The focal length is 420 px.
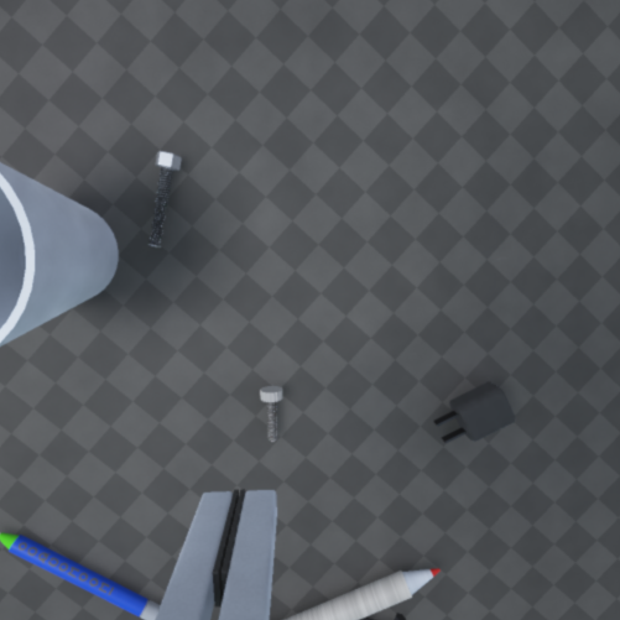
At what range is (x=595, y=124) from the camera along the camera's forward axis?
0.267 m

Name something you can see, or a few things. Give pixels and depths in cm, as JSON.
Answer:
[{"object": "charger", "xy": [478, 412], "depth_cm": 26.5}, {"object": "bolt", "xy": [271, 396], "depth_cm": 26.0}, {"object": "pen", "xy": [79, 576], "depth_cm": 27.2}, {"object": "marker", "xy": [354, 604], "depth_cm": 28.4}]

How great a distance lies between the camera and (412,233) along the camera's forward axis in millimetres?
267

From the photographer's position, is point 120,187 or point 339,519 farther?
point 339,519

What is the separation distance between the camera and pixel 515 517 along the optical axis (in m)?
0.300

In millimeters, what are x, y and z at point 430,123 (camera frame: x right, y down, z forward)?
(74, -116, 259)

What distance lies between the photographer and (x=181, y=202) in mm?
254

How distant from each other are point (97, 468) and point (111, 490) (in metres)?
0.018

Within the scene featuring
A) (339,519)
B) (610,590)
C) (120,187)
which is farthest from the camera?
(610,590)

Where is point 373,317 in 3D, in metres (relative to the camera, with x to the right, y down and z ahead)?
(0.040, 0.004, 0.273)

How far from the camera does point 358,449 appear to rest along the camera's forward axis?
284 millimetres

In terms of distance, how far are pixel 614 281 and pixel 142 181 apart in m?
0.309

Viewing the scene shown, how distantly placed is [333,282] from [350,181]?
6.4 centimetres

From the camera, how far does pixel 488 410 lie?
265 mm

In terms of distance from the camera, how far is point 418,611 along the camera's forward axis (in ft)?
0.997

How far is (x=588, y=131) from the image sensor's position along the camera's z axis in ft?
0.877

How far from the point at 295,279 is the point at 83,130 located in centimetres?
15.4
